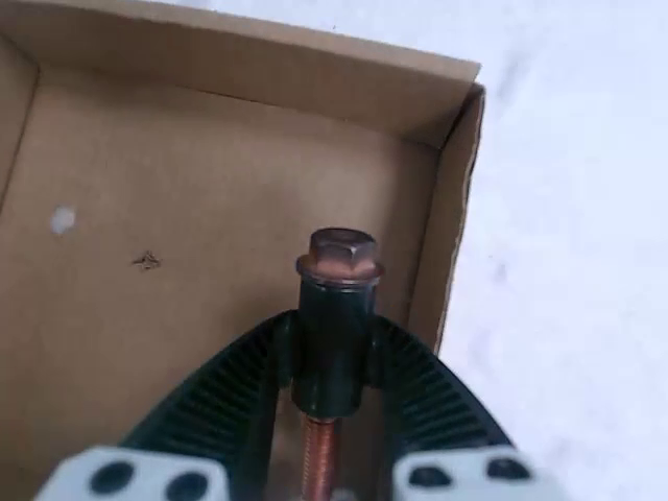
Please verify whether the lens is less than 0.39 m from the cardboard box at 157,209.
yes

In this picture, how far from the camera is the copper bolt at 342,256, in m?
0.111

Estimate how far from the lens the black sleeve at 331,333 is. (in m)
0.116

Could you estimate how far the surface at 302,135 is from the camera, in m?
0.169

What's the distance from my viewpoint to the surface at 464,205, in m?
0.132

